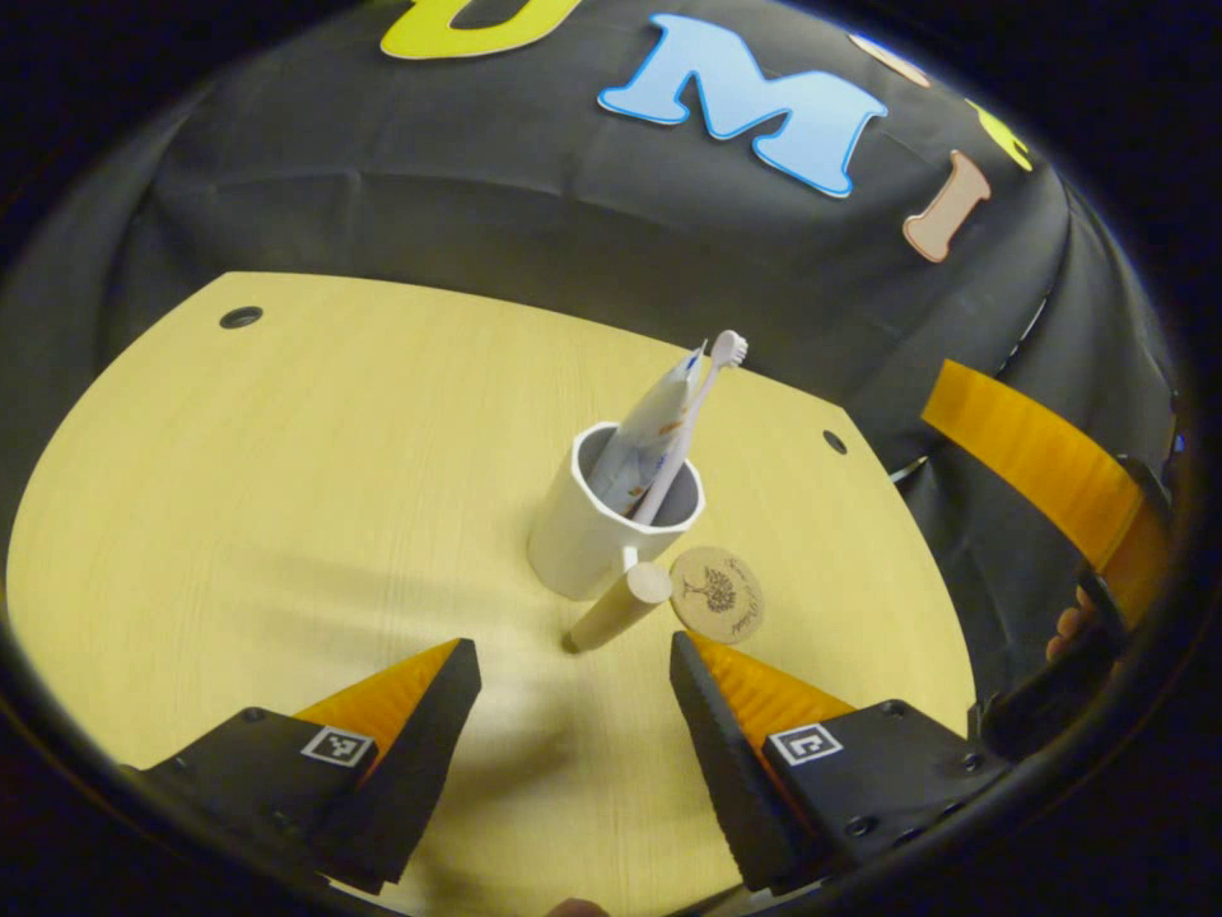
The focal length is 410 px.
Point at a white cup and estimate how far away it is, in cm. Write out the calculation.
Pixel: (586, 545)
Endpoints: (549, 489), (666, 548)
Span in pixels = √((666 - 549)² + (548 - 489)²) = 131 px
Physical span ≈ 7.6 cm
Depth = focal length · physical span / span in pixels = 410 · 7.6 / 131 = 23.8 cm
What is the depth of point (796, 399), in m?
0.68
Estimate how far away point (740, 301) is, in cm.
52.9
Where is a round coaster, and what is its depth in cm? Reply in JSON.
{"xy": [716, 596], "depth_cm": 32.3}
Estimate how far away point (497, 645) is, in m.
0.24
